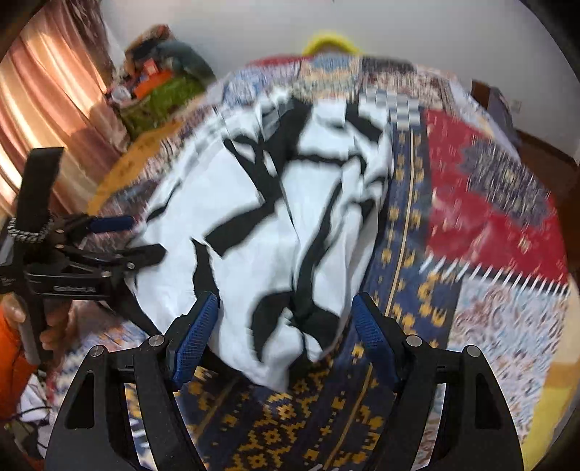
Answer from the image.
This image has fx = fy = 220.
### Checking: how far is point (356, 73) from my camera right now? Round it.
0.41m

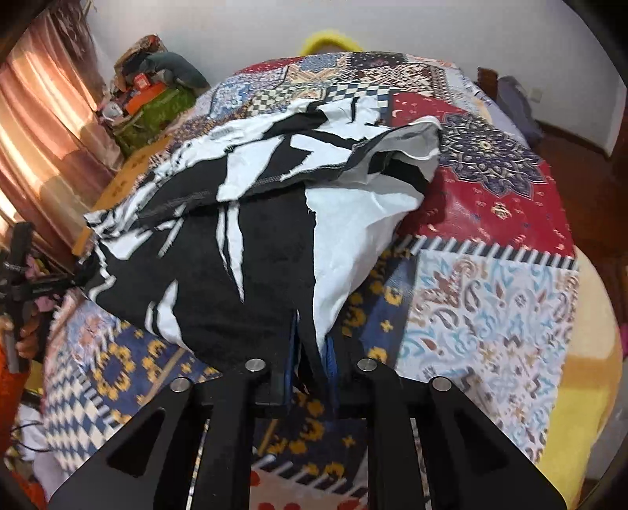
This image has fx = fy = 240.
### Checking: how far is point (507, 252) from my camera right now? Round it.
0.11m

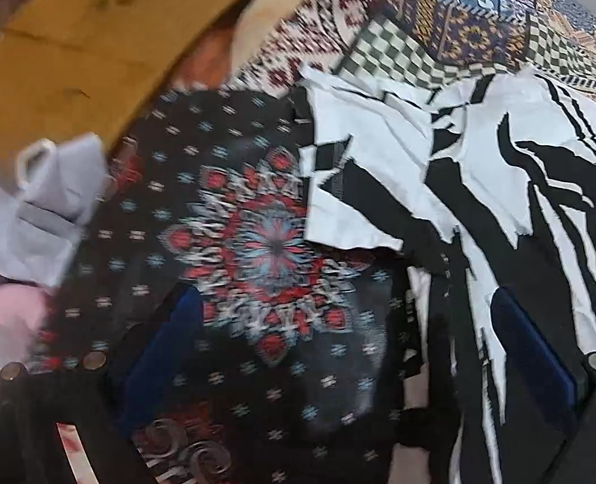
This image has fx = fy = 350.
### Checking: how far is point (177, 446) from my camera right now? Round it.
0.14m

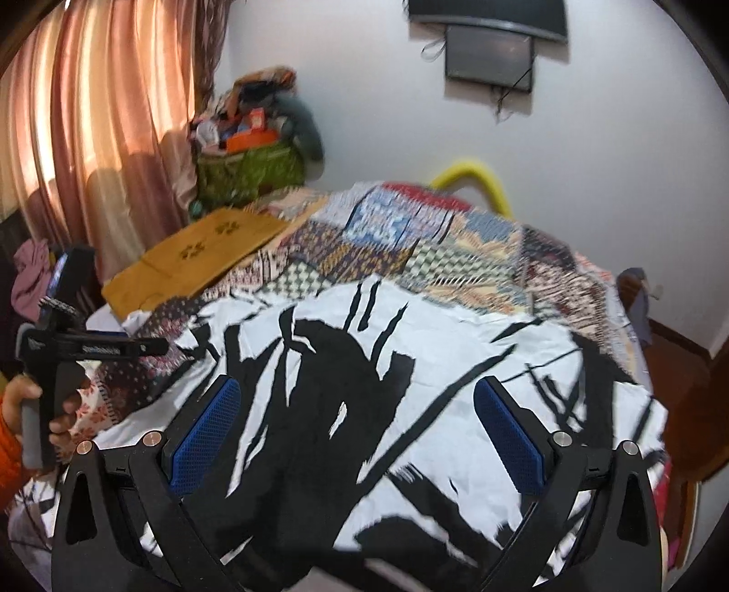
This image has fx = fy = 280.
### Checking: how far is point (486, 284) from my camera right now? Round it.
0.41m

